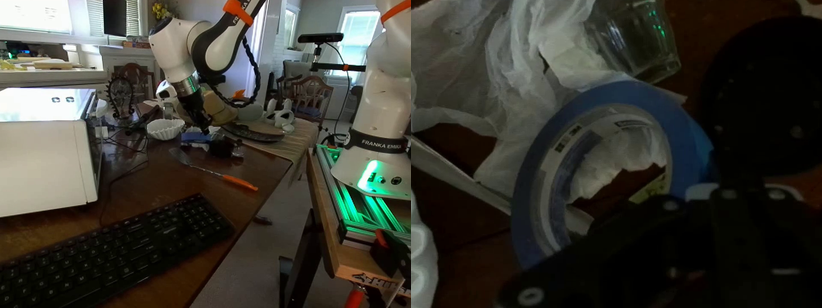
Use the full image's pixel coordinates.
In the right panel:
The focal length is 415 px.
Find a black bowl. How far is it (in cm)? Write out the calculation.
Position in the image: (783, 98)
Edge pixels: (749, 27), (819, 163)
Size in pixels = sqrt((819 - 749)^2 + (163 - 27)^2) = 153 px
Physical size ≈ 8.2 cm
Distance = focal length * physical size / size in pixels = 415 * 8.2 / 153 = 22.2 cm
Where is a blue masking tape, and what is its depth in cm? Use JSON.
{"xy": [685, 141], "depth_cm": 16.7}
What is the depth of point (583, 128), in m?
0.204
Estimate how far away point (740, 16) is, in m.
0.262
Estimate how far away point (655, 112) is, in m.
0.178
